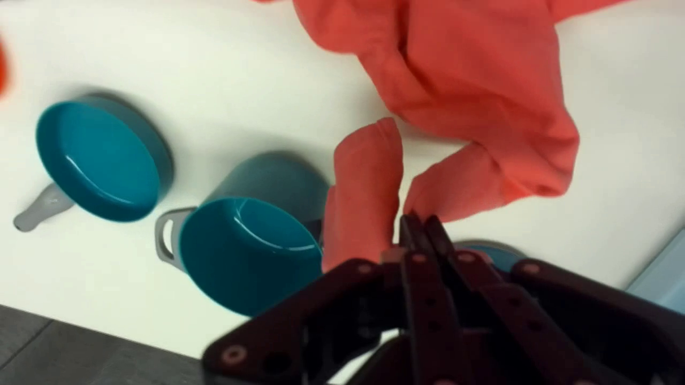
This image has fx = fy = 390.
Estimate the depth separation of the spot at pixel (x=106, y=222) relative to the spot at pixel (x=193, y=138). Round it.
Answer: 7 centimetres
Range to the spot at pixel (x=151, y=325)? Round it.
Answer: 48 centimetres
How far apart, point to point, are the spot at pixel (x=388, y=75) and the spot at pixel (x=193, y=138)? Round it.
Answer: 18 centimetres
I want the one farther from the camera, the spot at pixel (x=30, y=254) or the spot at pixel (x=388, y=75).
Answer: The spot at pixel (x=30, y=254)
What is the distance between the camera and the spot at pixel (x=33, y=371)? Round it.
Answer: 69 centimetres
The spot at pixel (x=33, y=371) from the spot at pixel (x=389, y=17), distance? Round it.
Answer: 84 centimetres
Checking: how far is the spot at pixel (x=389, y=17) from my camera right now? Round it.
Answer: 24 centimetres
